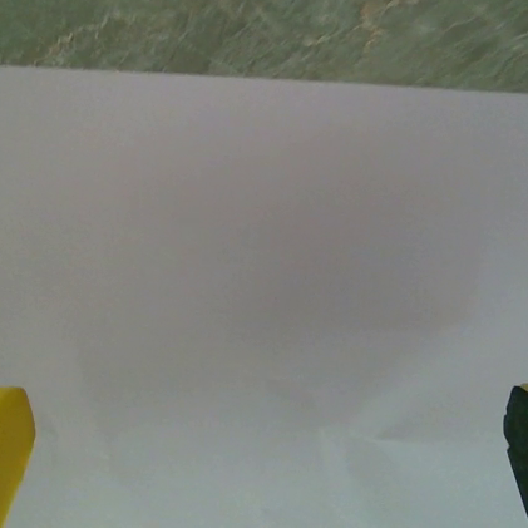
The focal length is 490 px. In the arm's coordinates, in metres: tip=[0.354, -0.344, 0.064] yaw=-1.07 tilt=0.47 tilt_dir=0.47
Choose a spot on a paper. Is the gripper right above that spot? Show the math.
Paper: at (269, 299)
Spot straight below the gripper: (259, 351)
Offset right in the picture ≈ 0.003 m
Offset up in the picture ≈ 0.016 m
Picture right, in the arm's axes = (cos(yaw), sin(yaw)) = (cos(-1.07), sin(-1.07)) = (0.480, -0.877)
Picture up, in the arm's axes = (-sin(yaw), cos(yaw)) = (0.877, 0.480)
Move = offset right * picture right + offset up * picture up = 0.003 * (0.480, -0.877) + 0.016 * (0.877, 0.480) = (0.015, 0.005) m
Goal = tip + move = (0.354, -0.344) + (0.015, 0.005) = (0.369, -0.339) m
Length of the move = sqrt(0.015^2 + 0.005^2) = 0.016 m
Lined up (within 0.02 m)? 0.016 < 0.02, so yes
